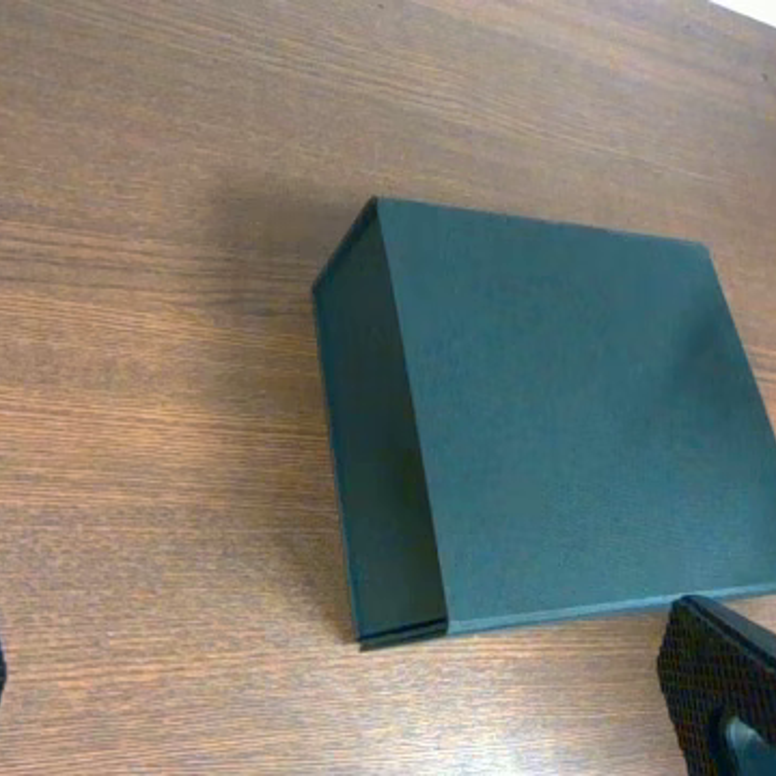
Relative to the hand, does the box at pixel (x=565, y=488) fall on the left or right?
Right.
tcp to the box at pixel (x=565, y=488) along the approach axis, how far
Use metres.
0.16 m.
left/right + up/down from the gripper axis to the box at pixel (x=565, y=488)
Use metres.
Right 0.09 m / down 0.09 m.
